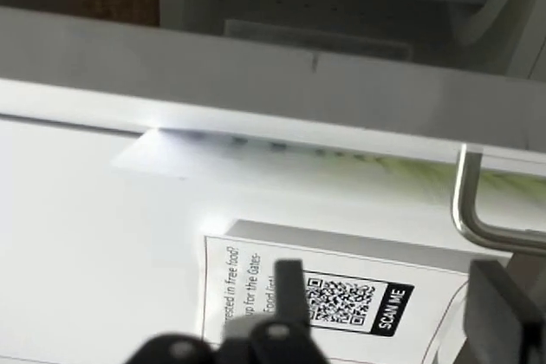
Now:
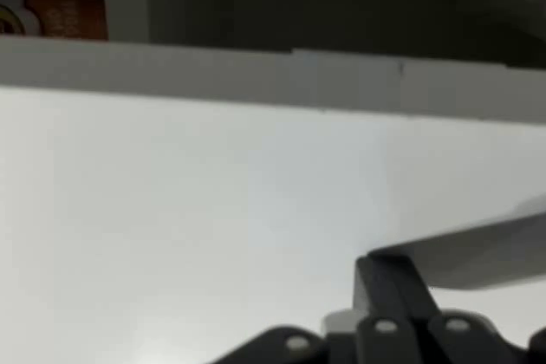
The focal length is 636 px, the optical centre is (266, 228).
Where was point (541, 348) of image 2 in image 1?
on the gripper
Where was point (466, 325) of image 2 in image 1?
on the gripper
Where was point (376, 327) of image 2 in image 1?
on the gripper
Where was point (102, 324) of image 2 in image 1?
out of view
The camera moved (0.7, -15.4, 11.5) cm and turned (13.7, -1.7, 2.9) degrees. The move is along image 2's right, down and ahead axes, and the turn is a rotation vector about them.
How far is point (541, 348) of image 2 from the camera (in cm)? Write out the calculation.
In image 1: it moves with the camera, so can't triangulate
Depth by eye ≈ 12.0 cm
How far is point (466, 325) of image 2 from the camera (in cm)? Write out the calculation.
In image 1: it moves with the camera, so can't triangulate
Depth by eye ≈ 12.8 cm
